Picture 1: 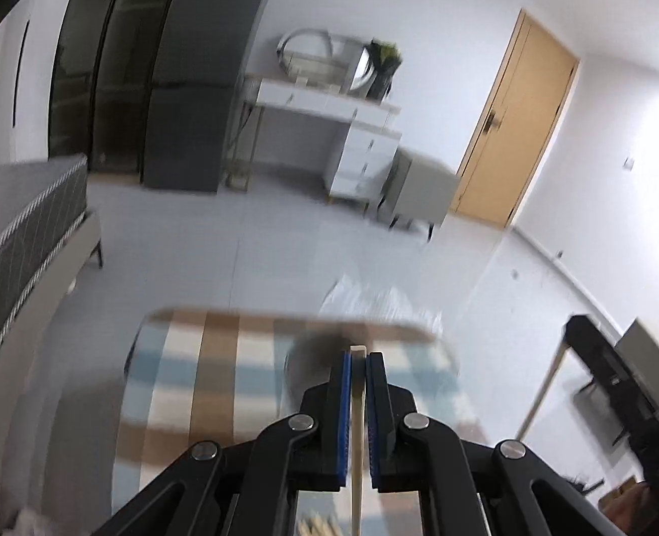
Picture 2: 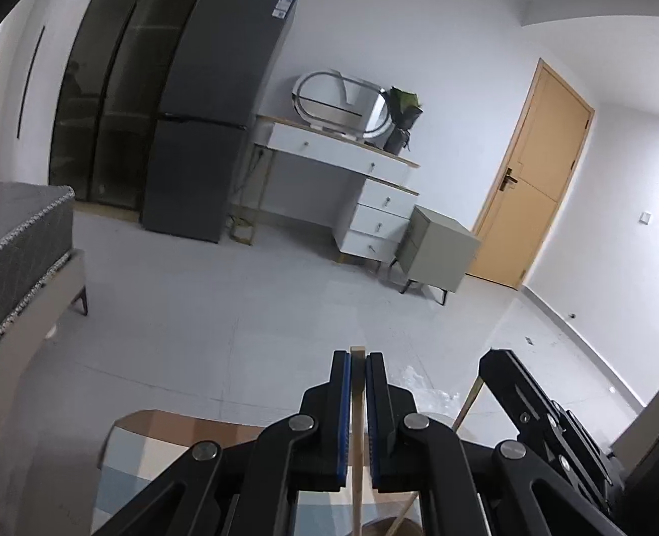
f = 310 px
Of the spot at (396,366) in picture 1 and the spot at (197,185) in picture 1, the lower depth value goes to the spot at (396,366) in picture 1.
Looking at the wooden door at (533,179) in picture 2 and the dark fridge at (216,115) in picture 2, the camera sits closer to the dark fridge.
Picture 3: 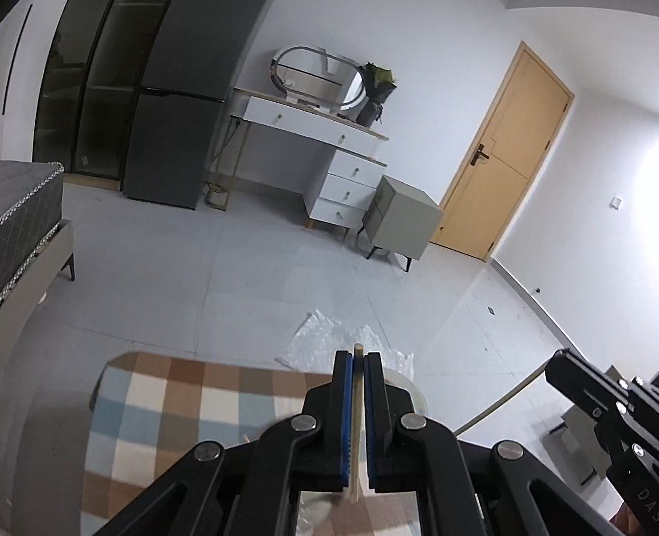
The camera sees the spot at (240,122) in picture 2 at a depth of 52.9 inches.
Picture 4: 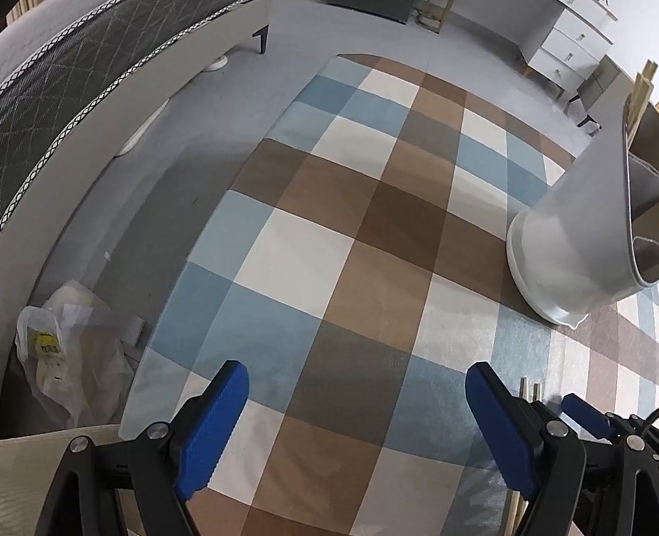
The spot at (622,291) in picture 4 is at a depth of 5.4 inches.
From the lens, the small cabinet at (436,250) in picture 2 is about 66.3 inches away.
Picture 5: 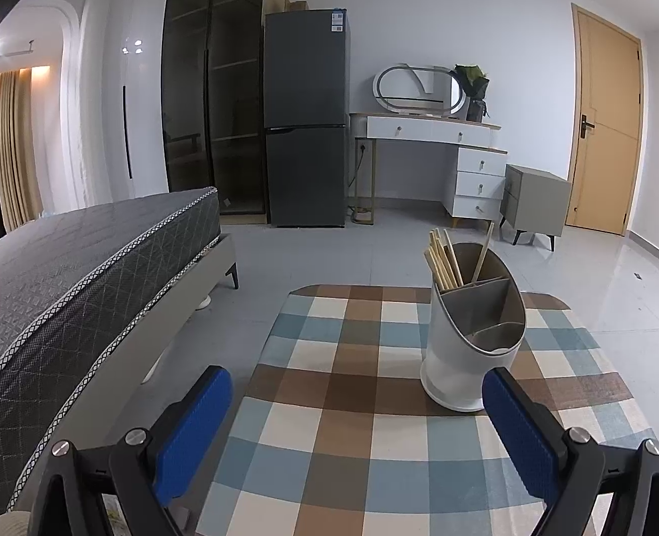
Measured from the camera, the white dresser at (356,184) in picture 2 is 71.9 inches away.
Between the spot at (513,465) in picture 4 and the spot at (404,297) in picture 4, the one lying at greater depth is the spot at (404,297) in picture 4.
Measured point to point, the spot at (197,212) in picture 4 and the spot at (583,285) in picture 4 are 25.4 inches apart.
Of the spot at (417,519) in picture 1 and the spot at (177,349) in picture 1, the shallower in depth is the spot at (417,519) in picture 1.
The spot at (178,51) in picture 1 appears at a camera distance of 45.6 inches.
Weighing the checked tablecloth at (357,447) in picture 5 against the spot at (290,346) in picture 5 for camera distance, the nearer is the checked tablecloth at (357,447) in picture 5.
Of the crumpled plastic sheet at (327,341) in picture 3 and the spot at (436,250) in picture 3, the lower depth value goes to the crumpled plastic sheet at (327,341) in picture 3.
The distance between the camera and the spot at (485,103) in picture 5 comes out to 73.5 inches.
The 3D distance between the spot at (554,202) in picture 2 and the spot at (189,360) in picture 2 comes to 125.4 inches.
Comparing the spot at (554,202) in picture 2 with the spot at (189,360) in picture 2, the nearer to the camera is the spot at (189,360) in picture 2.
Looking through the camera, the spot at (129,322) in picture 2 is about 36.1 inches away.
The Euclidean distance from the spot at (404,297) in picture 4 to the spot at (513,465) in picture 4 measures 5.9 inches.
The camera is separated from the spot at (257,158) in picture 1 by 85.6 inches.
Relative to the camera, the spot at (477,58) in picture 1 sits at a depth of 73.0 inches.
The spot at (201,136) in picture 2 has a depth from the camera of 52.7 inches.
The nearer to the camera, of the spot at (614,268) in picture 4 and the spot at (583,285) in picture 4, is the spot at (614,268) in picture 4.
